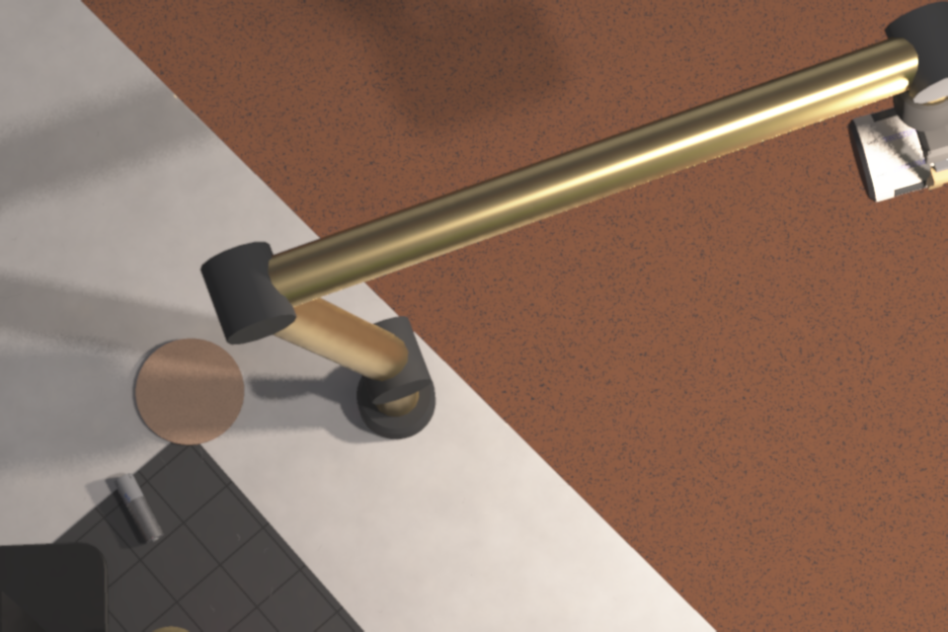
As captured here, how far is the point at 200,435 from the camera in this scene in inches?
112.95

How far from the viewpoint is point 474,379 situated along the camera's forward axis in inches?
149.02

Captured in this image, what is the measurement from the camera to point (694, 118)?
234.5 cm

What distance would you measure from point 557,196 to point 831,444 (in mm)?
1503

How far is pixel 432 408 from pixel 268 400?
0.157m

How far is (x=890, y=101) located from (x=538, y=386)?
1.867 feet

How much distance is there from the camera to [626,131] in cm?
234.9

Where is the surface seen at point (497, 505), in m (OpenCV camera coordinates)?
(0.021, 0.174, 2.858)

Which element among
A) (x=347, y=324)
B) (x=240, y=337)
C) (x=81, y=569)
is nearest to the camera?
(x=240, y=337)

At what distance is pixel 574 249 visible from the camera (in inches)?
150.46

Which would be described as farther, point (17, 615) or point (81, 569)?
point (81, 569)

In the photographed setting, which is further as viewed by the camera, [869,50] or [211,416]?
[211,416]

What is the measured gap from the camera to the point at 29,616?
271.0 centimetres

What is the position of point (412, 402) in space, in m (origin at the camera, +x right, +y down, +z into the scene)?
(-0.056, 0.078, 2.816)

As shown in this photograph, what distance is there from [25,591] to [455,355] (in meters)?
1.056

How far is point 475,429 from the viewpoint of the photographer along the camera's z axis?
2874mm

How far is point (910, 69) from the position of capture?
7.758 ft
